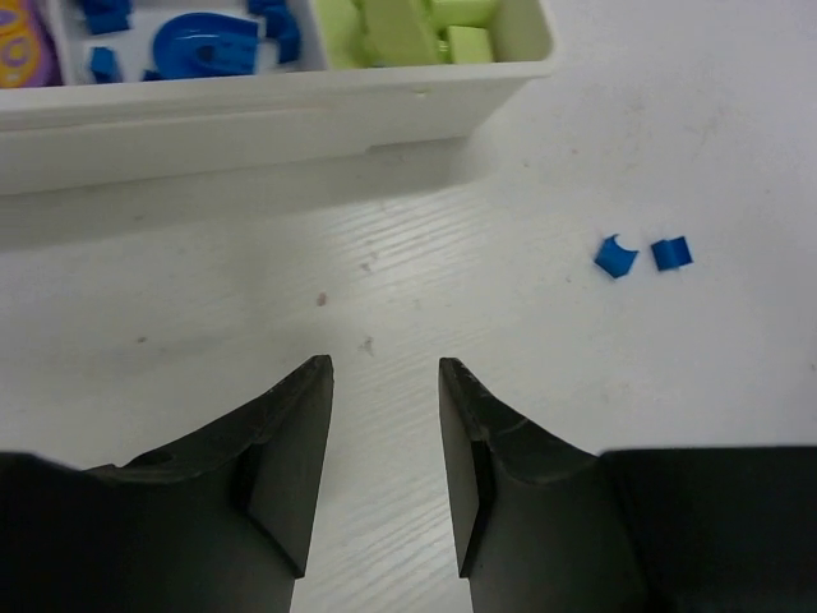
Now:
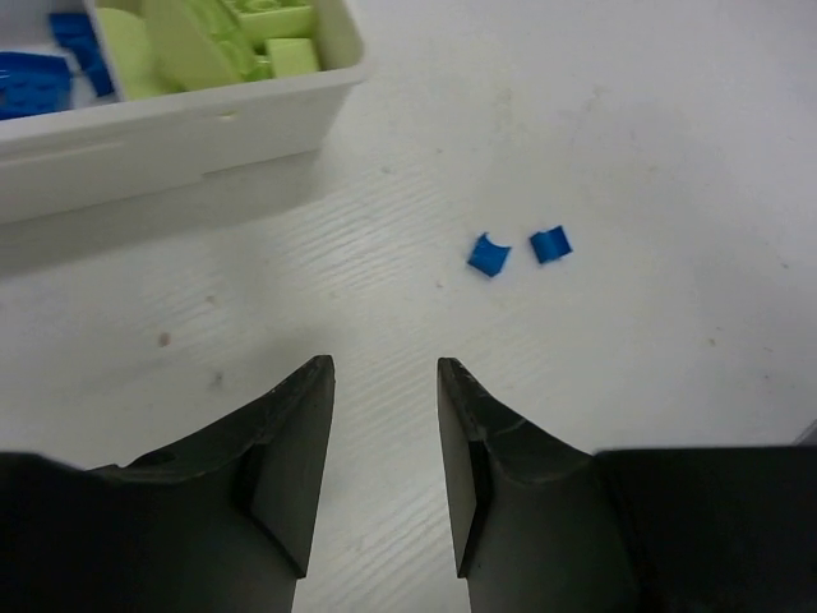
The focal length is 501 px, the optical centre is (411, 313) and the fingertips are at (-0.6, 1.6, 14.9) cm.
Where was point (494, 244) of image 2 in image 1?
[621, 246]
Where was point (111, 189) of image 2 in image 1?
[290, 151]
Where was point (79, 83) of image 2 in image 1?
[265, 48]
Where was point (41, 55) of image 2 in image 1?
[241, 19]
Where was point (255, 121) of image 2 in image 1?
[440, 102]
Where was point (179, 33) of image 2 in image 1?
[395, 11]
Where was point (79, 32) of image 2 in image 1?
[278, 1]
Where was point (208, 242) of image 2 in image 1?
[363, 212]
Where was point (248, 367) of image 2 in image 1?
[394, 336]
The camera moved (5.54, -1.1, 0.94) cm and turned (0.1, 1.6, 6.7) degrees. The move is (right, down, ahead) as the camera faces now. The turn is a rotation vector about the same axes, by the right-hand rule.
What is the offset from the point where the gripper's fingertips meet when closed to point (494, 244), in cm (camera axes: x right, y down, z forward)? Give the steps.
Match in image 1: (621, 246)
Lens distortion: small
Corrected for the turn = (621, 246) rotated by (-0.1, -1.6, -6.7) degrees = (596, 225)
Shift in x = 596 - 494 = 102 px
Pixels from centre = 596 - 411 = 185 px
Depth = (focal length * move right - pixels from centre * move ahead) / shift = (501 * 5.54 - 185 * 0.94) / 102 = (2775.54 - 173.9) / 102 = 2601.64 / 102 = 25.5 cm
Right of the camera = (x - centre x) * depth / focal length = (494 - 411) * 25.5 / 501 = 4.2 cm
Down from the camera = (y - centre y) * depth / focal length = (244 - 313) * 25.5 / 501 = -3.5 cm
Offset = (right, down, depth) - fingertips = (4.2, -3.5, 25.5) - (-0.6, 1.6, 14.9) = (4.8, -5.1, 10.6) cm
Is that point where the fingertips would close? no
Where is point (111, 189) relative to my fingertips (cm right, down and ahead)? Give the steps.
Match in image 1: (290, 151)
Lens distortion: small
Corrected for the turn = (290, 151) rotated by (-0.1, -1.6, -6.7) degrees = (257, 167)
Shift in x = 257 - 111 = 146 px
Pixels from centre = 257 - 411 = -154 px
Depth = (focal length * move right - pixels from centre * move ahead) / shift = (501 * 5.54 - (-154) * 0.94) / 146 = (2775.54 - (-144.76)) / 146 = 2920.3 / 146 = 20.0 cm
Right of the camera = (x - centre x) * depth / focal length = (111 - 411) * 20.0 / 501 = -12.0 cm
Down from the camera = (y - centre y) * depth / focal length = (189 - 313) * 20.0 / 501 = -5.0 cm
Offset = (right, down, depth) - fingertips = (-12.0, -5.0, 20.0) - (-0.6, 1.6, 14.9) = (-11.4, -6.6, 5.1) cm
Is that point where the fingertips would close? no
